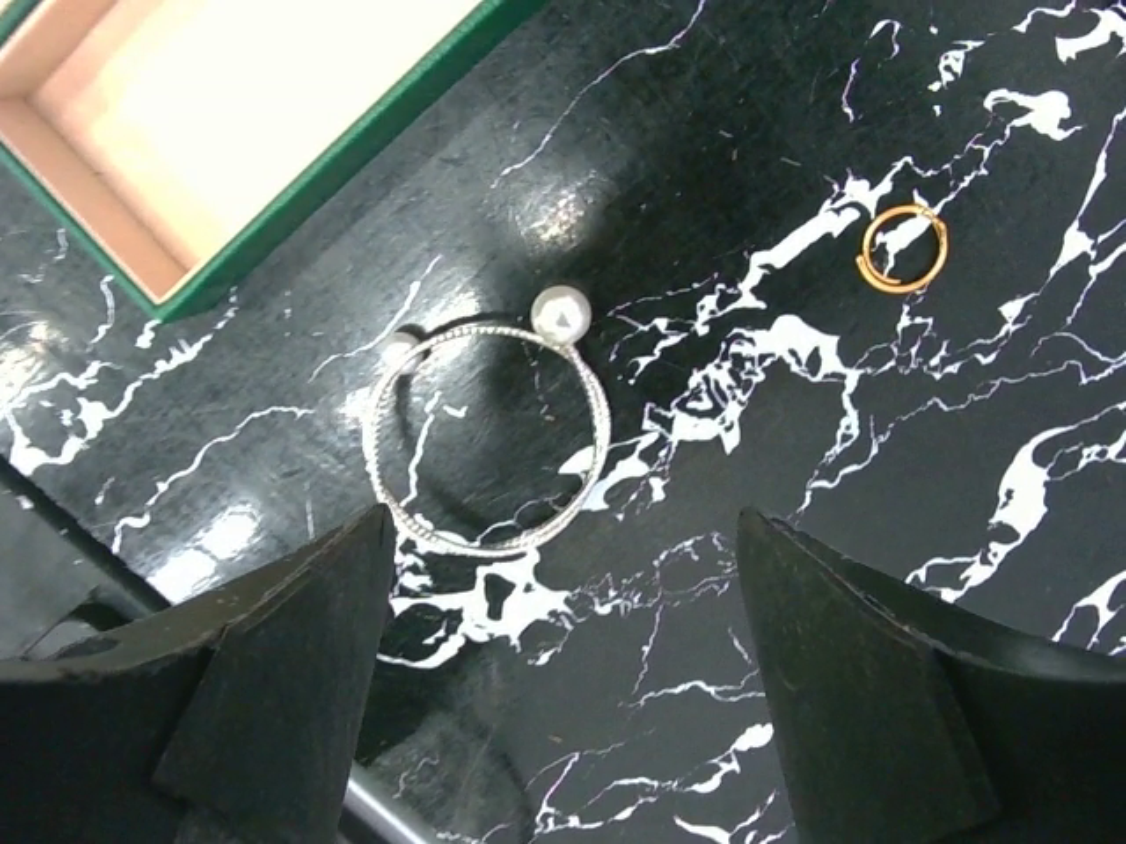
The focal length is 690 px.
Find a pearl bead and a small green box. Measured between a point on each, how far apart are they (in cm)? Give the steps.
Pearl bead: pixel (560, 308), depth ~ 17.9 cm
Small green box: pixel (182, 130), depth ~ 17.3 cm
Difference in the image plane ~ 10.6 cm
Depth difference = 17.9 - 17.3 = 0.6 cm
Distance = sqrt(difference in the image plane**2 + depth difference**2) = sqrt(10.6**2 + 0.6**2) = 10.6 cm
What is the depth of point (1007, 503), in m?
0.200
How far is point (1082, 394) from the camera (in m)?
0.188
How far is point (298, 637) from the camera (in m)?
0.095
